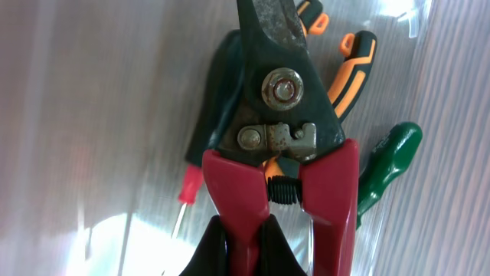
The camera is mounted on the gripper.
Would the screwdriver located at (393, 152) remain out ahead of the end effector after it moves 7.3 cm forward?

No.

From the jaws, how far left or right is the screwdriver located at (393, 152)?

About 8.7 cm to the right, I think.

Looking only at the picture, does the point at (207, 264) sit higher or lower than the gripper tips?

The point at (207, 264) is lower in the picture.

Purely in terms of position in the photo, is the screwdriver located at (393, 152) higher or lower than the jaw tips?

In the photo, the screwdriver located at (393, 152) appears higher than the jaw tips.

